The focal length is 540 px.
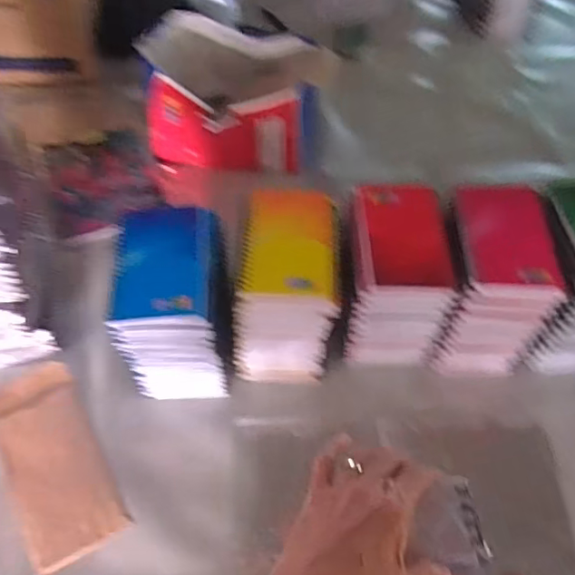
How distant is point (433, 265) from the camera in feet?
1.608

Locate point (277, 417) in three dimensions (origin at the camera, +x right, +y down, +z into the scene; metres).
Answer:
(-0.010, 0.141, 0.581)

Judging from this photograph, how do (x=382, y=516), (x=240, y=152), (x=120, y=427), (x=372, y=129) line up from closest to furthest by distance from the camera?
(x=382, y=516), (x=120, y=427), (x=240, y=152), (x=372, y=129)

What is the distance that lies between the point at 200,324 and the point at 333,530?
0.209 metres

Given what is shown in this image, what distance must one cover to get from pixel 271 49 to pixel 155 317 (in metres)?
0.482

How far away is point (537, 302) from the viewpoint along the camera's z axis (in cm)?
50.7

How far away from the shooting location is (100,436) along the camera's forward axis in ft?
1.797

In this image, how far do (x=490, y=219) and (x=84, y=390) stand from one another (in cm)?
45.8

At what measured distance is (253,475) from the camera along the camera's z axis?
1.760 ft

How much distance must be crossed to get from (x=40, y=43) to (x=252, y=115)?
1.134 ft

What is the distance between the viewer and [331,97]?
0.794m

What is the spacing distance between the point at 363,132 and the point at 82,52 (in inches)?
17.56

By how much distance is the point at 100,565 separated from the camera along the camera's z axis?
0.486 meters

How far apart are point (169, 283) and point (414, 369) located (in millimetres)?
287

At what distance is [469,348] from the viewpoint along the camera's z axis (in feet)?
1.934

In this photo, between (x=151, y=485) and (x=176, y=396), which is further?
(x=176, y=396)

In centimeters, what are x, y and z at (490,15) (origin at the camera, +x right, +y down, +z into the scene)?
(35.3, -47.3, 93.6)

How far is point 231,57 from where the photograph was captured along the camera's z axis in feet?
2.581

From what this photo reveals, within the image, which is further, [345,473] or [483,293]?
[483,293]

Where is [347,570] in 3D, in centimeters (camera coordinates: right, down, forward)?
(3.6, 16.9, 32.0)

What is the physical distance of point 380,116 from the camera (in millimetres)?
881

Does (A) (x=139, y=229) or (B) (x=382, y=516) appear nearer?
(B) (x=382, y=516)

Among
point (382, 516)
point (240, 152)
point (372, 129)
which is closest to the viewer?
point (382, 516)
